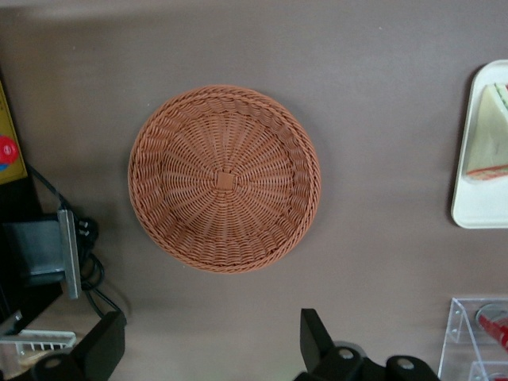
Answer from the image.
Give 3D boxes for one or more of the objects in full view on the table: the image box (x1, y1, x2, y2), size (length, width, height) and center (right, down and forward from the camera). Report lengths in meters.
1. brown wicker basket: [129, 86, 321, 273], [0.285, 0.284, 0.059], [-0.045, -0.012, 0.495] m

